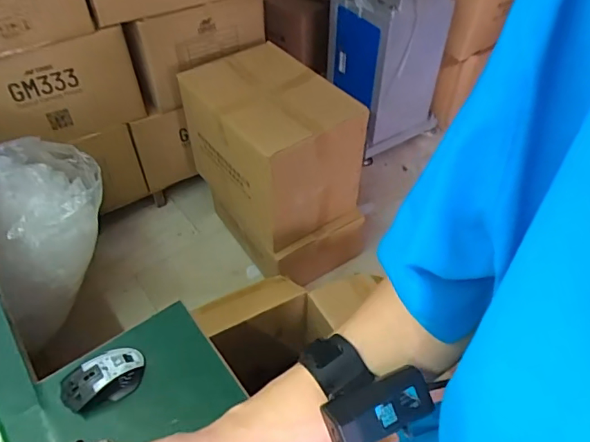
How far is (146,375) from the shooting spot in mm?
726

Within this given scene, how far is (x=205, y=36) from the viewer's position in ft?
5.029

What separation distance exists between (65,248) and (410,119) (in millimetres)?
1525

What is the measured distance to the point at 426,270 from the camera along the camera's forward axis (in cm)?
30.5

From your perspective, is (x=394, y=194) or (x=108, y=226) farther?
(x=394, y=194)

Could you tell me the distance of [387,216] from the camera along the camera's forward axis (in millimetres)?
1995

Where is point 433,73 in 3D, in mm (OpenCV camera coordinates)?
(599, -636, 2112)

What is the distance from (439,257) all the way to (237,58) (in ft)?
4.402

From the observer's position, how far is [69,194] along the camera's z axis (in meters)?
1.299

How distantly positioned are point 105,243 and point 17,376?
108.5cm

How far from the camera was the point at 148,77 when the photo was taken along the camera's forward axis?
5.108 ft

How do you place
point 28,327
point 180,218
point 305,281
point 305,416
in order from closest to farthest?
1. point 305,416
2. point 28,327
3. point 305,281
4. point 180,218

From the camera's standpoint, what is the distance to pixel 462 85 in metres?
2.081

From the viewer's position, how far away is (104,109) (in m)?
1.549

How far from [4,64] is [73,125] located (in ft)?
0.890

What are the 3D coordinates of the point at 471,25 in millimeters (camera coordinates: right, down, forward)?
(709, -785, 1963)

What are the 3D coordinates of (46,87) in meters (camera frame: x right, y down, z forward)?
(-0.714, -0.386, 1.410)

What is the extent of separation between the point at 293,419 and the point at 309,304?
908 millimetres

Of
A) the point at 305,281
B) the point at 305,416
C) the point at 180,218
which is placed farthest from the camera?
the point at 180,218

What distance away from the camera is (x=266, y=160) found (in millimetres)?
1277

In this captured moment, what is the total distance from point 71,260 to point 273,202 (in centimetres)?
56.0

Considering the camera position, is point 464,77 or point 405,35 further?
point 464,77

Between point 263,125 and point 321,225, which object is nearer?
point 263,125
